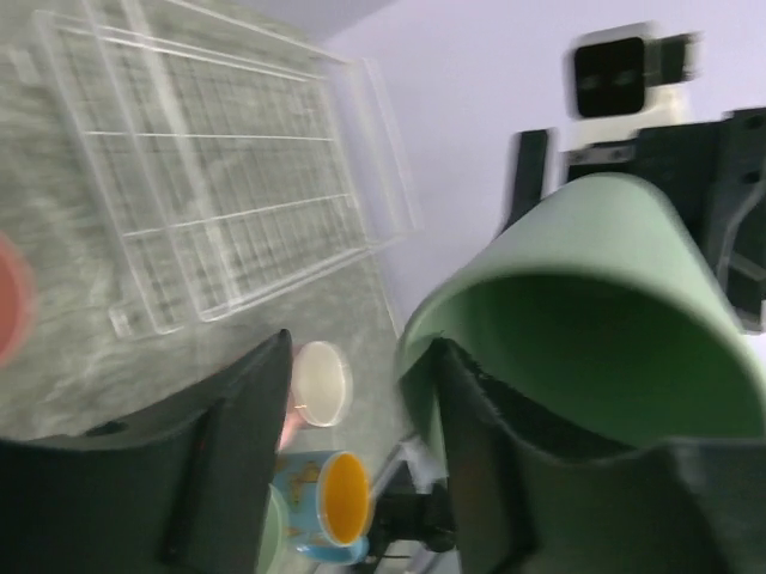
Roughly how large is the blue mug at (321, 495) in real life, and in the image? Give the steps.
True span ~ 8.9 cm
Opposite edges: (321, 451), (321, 550)
Span in the image = 550 - 451 = 99 px
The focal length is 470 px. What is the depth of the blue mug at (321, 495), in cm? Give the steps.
Distance from the camera = focal length * true span / span in the image = 470 * 8.9 / 99 = 42.3 cm
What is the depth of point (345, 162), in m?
0.828
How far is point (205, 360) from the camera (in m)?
0.476
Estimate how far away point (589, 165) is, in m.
0.256
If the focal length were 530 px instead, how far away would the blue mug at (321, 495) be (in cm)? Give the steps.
Distance from the camera = focal length * true span / span in the image = 530 * 8.9 / 99 = 47.6 cm
